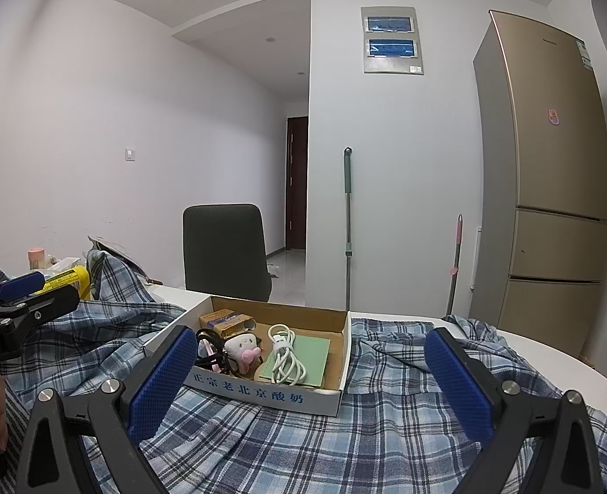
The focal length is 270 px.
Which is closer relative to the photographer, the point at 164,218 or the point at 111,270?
the point at 111,270

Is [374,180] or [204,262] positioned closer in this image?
[204,262]

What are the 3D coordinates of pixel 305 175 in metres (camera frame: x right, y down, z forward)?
(0.026, -1.137, 4.209)

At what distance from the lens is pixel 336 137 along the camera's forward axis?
137.3 cm

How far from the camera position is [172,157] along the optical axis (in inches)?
79.51

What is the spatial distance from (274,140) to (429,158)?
9.957 ft

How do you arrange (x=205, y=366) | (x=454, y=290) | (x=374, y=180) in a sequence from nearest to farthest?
(x=205, y=366), (x=454, y=290), (x=374, y=180)

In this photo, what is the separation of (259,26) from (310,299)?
225.1cm

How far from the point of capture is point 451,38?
101.8cm

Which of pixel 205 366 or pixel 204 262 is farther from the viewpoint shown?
pixel 204 262

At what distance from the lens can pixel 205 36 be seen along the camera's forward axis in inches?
69.92

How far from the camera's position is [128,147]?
61.58 inches

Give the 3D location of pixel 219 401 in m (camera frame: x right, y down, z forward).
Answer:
(-0.094, 0.171, 0.256)

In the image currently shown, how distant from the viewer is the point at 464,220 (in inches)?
47.90

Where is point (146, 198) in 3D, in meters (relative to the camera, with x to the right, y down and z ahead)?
(-1.209, -0.371, 1.823)

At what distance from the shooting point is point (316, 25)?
1257mm

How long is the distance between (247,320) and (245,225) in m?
0.80

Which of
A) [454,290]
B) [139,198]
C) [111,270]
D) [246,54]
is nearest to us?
[111,270]

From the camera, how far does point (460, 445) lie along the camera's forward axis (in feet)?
0.56

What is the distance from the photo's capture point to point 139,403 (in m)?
0.06

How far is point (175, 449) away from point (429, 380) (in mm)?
297

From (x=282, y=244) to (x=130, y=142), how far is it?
120.57 inches

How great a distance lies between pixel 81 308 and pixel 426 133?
1.48m
